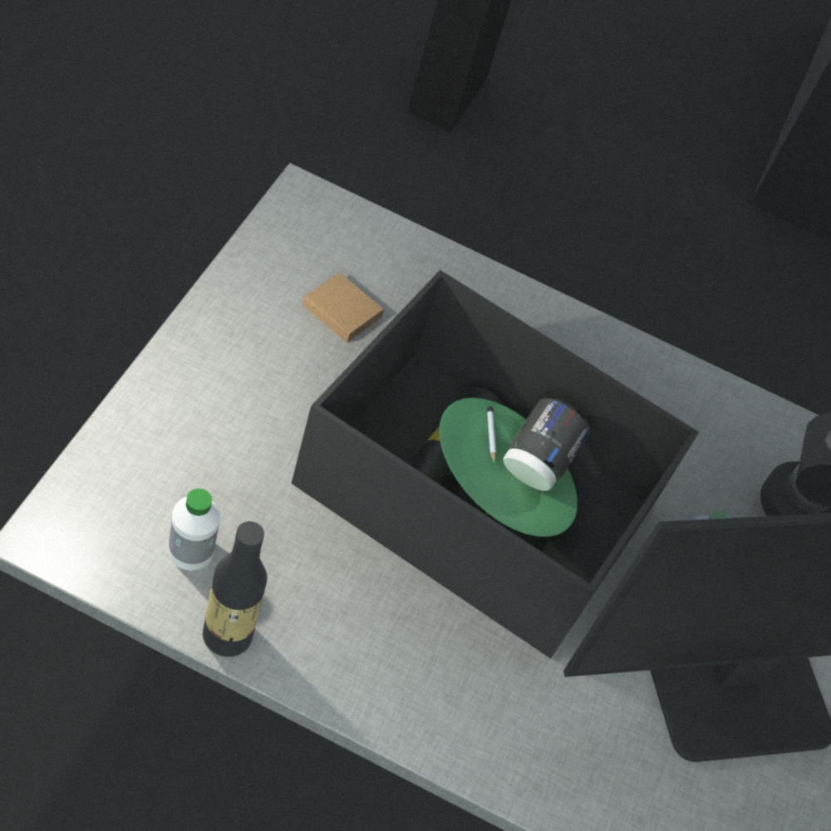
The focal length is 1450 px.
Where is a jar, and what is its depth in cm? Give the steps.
Location: (547, 444)
Edges: (521, 481), (571, 406)
Apparent size = sqrt((571 - 521)**2 + (481 - 406)**2) = 90 px
Real size ~ 11.7 cm
Distance = focal length * real size / apparent size = 1450 * 11.7 / 90 = 188.5 cm
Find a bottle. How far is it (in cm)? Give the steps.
Location: (236, 594)
Edges: (212, 582), (263, 594)
Apparent size = sqrt((263 - 212)**2 + (594 - 582)**2) = 52 px
Real size ~ 5.8 cm
Distance = focal length * real size / apparent size = 1450 * 5.8 / 52 = 161.7 cm
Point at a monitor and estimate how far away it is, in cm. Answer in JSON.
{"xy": [731, 622], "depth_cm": 163.2}
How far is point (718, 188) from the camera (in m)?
3.55
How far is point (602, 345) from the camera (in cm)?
213.2
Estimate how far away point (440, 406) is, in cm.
199.6
